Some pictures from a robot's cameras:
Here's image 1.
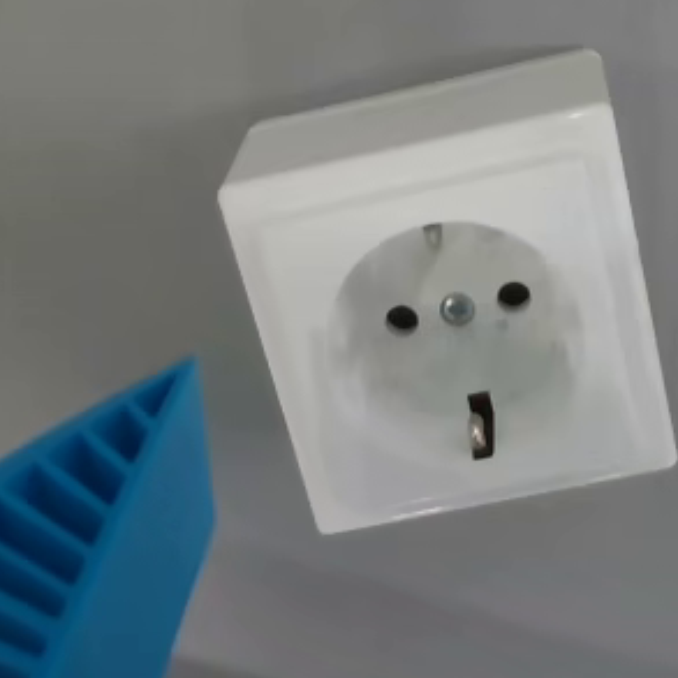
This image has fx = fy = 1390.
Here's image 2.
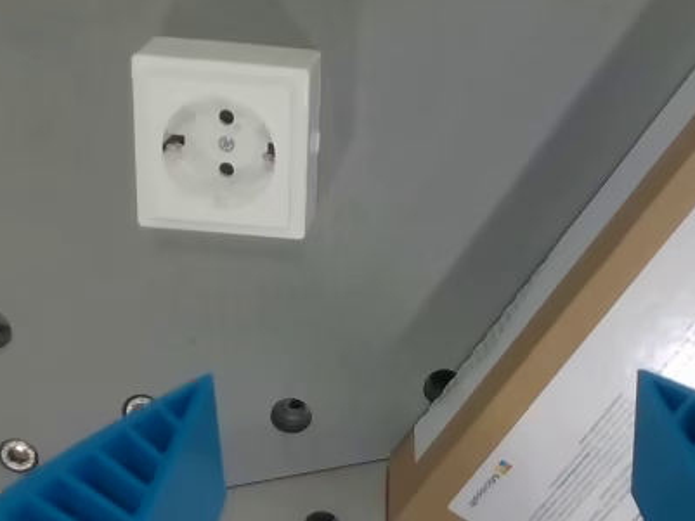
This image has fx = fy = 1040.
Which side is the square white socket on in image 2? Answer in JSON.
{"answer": "left"}
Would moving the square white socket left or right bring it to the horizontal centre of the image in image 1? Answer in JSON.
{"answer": "left"}
